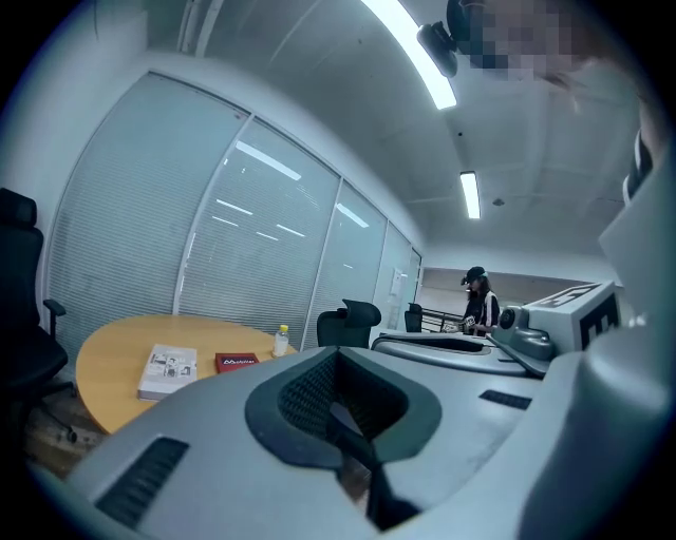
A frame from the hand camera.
Between the spot at pixel 368,254 and the red-brown book near 238,362, the one that comes first in depth is the red-brown book near 238,362.
In this image, the depth of the spot at pixel 439,146 is roughly 6 feet.
Measured point to point, the red-brown book near 238,362 and the spot at pixel 368,254 are 6 feet apart.
Checking the spot at pixel 429,285 against the spot at pixel 245,329, the farther from the camera turns out to be the spot at pixel 429,285.
From the lens, the spot at pixel 249,273 is about 4 feet away.
Seen from the camera, the spot at pixel 468,188 lies at a depth of 6 feet.
Along the camera's viewing axis, the spot at pixel 333,141 is 5 feet out.
The real-world distance between the spot at pixel 333,141 and the spot at pixel 468,188 is approximately 6 feet.
